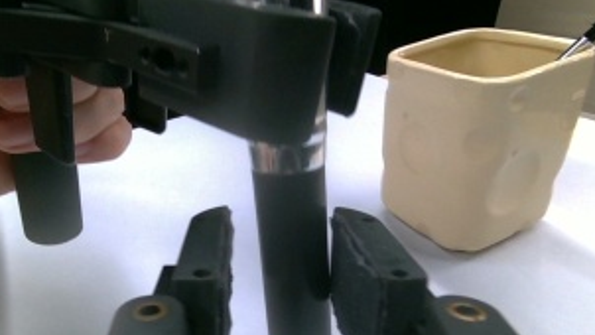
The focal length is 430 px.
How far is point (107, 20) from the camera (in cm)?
8.9
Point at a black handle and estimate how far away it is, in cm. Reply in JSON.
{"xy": [290, 276], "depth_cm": 9.4}
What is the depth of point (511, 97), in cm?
19.8
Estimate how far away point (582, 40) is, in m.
0.211
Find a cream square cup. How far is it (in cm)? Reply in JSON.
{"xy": [477, 136], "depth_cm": 21.0}
